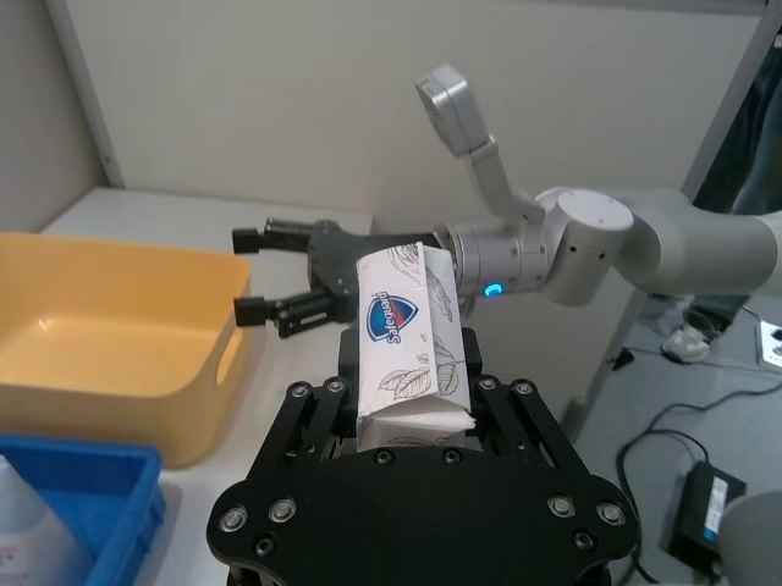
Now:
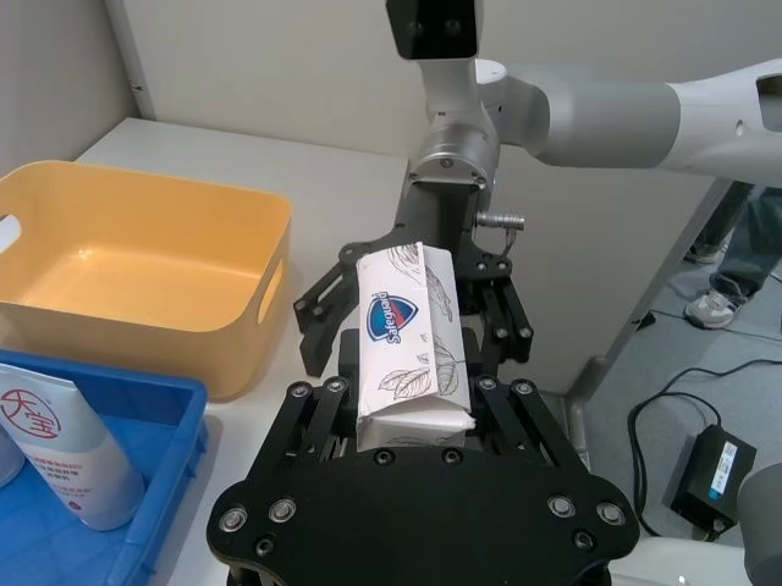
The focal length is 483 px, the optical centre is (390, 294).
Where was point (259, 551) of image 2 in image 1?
on the gripper
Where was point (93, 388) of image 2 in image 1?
[38, 463]
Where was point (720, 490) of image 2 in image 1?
[714, 529]
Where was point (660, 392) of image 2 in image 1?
[645, 430]
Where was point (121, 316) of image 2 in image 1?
[78, 385]
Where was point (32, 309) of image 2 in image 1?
out of view
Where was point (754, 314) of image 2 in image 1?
[729, 347]
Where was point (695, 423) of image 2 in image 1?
[683, 460]
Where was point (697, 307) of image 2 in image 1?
[673, 342]
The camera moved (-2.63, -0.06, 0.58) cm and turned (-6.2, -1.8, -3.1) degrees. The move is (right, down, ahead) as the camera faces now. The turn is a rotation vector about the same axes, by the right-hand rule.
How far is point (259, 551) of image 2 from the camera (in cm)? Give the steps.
Same point in image 1: it moves with the camera, so can't triangulate
Depth by eye ≈ 9.7 cm
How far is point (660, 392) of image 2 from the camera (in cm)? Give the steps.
Same point in image 1: (645, 430)
Lens distortion: small
With the camera's turn undone = (645, 430) rotated by (6.2, 1.8, 3.1) degrees = (652, 391)
Disparity in x = 652 - 660 = -8 px, too small to triangulate
Depth by eye ≈ 162.5 cm
